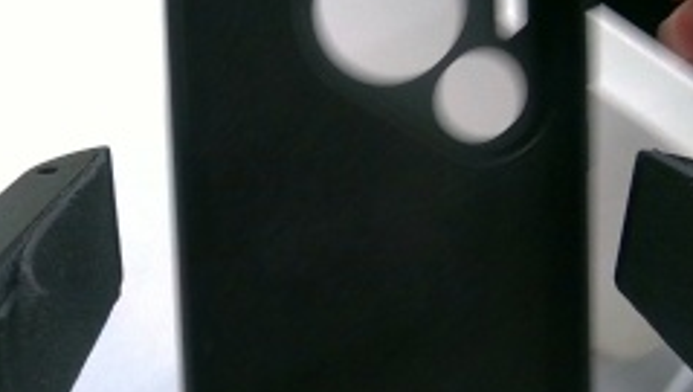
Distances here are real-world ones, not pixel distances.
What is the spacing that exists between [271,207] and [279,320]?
0.053 ft

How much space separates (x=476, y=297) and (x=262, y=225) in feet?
0.103

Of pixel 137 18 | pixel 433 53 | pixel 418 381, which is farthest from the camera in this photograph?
pixel 137 18

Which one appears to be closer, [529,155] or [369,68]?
[529,155]

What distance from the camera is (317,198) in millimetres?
91

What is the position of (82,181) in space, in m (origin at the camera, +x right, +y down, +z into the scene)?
(-0.034, -0.002, 0.079)

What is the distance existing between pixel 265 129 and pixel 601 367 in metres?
0.230

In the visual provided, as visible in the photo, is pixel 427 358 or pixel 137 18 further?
pixel 137 18

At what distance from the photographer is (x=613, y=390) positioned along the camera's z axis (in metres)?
0.265

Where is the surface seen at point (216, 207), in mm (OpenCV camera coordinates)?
(-19, 2, 89)

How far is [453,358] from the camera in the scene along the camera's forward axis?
0.285 ft

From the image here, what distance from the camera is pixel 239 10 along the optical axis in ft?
0.338

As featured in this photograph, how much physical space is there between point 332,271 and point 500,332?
0.025 metres

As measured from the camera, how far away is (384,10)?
0.989ft

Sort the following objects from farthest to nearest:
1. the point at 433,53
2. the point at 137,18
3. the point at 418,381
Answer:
the point at 137,18 > the point at 433,53 > the point at 418,381

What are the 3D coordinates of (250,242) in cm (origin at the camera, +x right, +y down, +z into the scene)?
(-1.3, 0.6, 8.7)

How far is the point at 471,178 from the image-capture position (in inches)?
3.71

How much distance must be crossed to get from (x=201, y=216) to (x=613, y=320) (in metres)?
0.232

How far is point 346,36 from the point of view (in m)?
0.322

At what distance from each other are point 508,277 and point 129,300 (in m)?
0.147

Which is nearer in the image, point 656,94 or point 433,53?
point 433,53

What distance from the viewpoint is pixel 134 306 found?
200 mm

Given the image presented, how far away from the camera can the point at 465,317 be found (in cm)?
8.8
